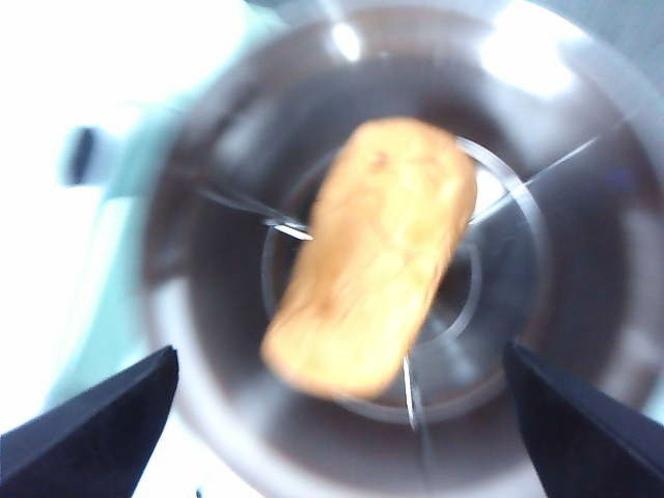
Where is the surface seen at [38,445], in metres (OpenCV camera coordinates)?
(-0.049, 0.032, 0.076)

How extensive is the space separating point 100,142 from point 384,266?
0.362 ft

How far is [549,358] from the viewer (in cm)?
18.9

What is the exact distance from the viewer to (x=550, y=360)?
187 mm

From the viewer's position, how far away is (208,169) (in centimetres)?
17.4

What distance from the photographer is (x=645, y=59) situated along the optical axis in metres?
0.242

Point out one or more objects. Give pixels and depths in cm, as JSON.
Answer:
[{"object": "orange-brown potato", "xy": [368, 300], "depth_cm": 13.4}]

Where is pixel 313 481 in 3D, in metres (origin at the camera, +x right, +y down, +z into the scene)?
(-0.009, 0.076, 0.153)

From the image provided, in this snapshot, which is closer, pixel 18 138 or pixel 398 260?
pixel 398 260

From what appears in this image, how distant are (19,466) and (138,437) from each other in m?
0.033

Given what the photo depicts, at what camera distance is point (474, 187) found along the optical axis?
0.457 ft

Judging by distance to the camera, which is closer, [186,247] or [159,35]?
[186,247]

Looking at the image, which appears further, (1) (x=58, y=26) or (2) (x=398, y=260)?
(1) (x=58, y=26)

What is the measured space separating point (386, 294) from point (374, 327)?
0.010 metres

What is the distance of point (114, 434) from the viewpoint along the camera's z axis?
0.308ft

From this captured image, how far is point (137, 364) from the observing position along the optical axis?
109 millimetres

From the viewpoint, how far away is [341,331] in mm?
134

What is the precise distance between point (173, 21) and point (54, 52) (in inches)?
2.33
